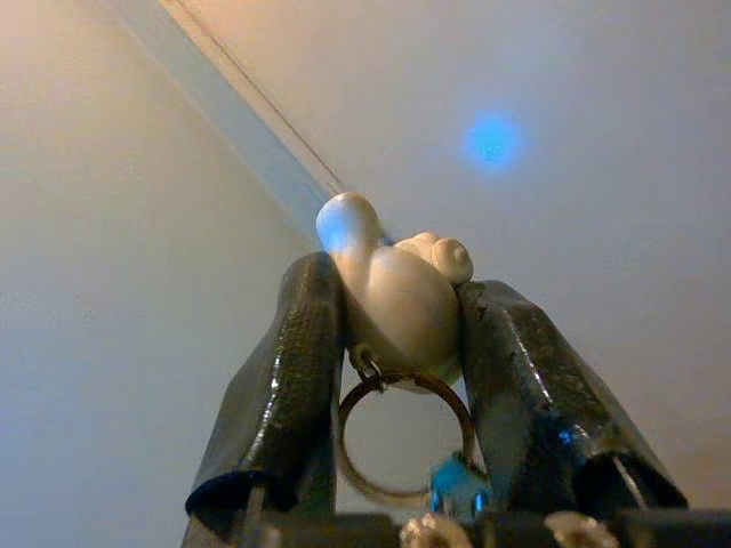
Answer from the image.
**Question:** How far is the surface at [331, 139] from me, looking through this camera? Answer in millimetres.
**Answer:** Around 815 mm.

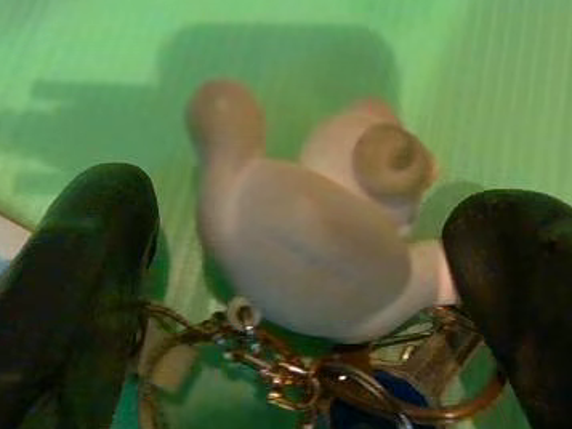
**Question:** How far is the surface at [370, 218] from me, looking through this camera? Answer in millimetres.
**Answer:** Around 98 mm.

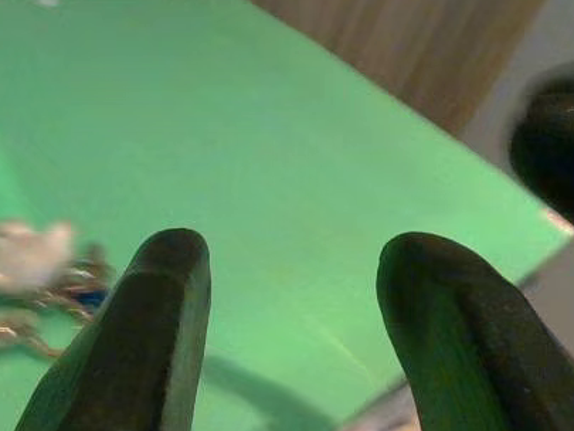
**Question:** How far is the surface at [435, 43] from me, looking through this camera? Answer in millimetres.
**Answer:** Around 867 mm.

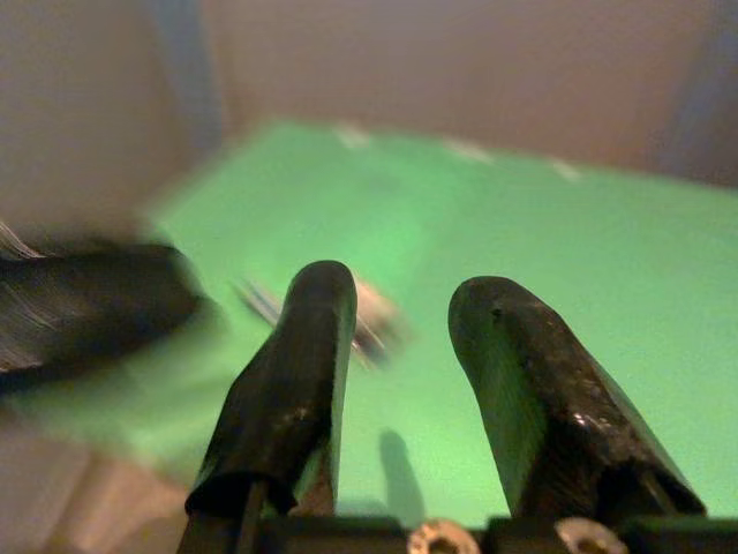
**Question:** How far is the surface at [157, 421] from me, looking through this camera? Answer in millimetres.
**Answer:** Around 228 mm.

